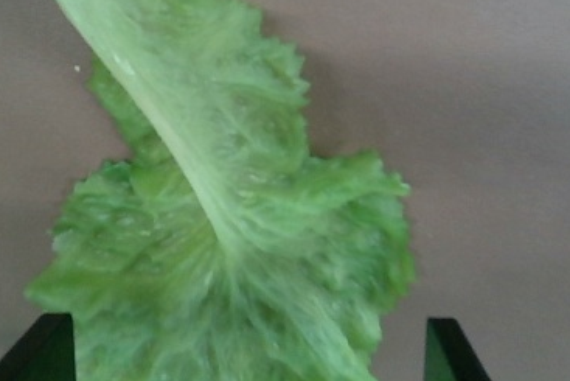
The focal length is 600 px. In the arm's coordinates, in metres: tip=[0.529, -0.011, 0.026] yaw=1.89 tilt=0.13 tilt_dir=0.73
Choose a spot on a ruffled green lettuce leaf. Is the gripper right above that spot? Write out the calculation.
Ruffled green lettuce leaf: pixel (221, 265)
Spot straight below the gripper: (254, 300)
Gap right in the picture ~ -0.010 m
Gap up in the picture ~ 0.013 m
Picture right, in the arm's axes = (cos(yaw), sin(yaw)) = (cos(1.89), sin(1.89)) = (-0.314, 0.949)
Picture up, in the arm's axes = (-sin(yaw), cos(yaw)) = (-0.949, -0.314)
Move = gap right * picture right + gap up * picture up = -0.010 * (-0.314, 0.949) + 0.013 * (-0.949, -0.314) = (-0.009, -0.014) m
Goal = tip + move = (0.529, -0.011) + (-0.009, -0.014) = (0.520, -0.025) m
Distance to move = sqrt((-0.009)**2 + (-0.014)**2) = 0.017 m
Lined up (within 0.02 m)? 0.017 < 0.02, so yes
